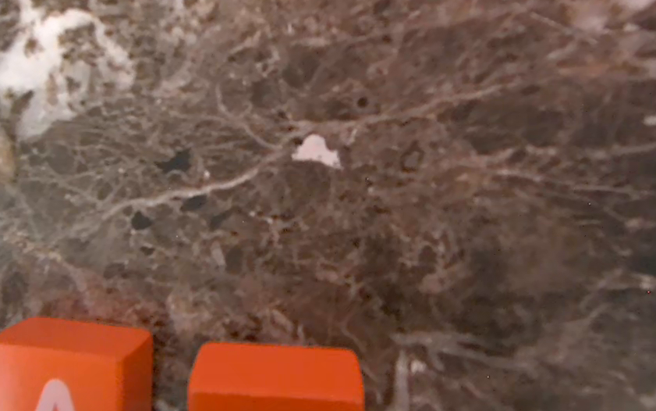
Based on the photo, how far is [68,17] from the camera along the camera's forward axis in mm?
104

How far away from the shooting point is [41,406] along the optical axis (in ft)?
0.329

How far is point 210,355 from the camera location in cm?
9.8

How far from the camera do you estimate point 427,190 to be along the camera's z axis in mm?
104

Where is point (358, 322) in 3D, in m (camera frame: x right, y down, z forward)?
(0.005, 0.021, 0.108)

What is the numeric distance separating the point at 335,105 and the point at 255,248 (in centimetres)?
3.1

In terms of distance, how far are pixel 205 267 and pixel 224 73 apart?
3.8 centimetres

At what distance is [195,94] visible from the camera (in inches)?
4.11

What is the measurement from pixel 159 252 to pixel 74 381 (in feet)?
0.090

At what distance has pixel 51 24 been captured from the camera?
10.5cm

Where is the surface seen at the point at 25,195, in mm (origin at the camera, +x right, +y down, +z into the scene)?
(-68, -2, 111)

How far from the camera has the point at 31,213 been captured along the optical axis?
111mm

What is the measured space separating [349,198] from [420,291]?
21 millimetres

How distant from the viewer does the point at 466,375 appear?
0.108 meters

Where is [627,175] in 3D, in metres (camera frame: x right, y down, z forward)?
(0.053, -0.006, 0.101)

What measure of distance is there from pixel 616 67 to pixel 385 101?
0.041 meters

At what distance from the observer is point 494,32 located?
0.324 ft
